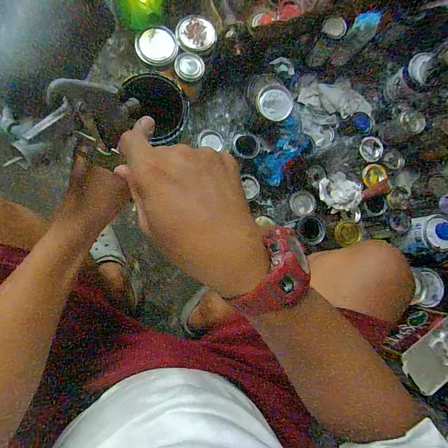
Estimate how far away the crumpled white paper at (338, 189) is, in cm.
82.9
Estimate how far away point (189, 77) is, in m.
0.746
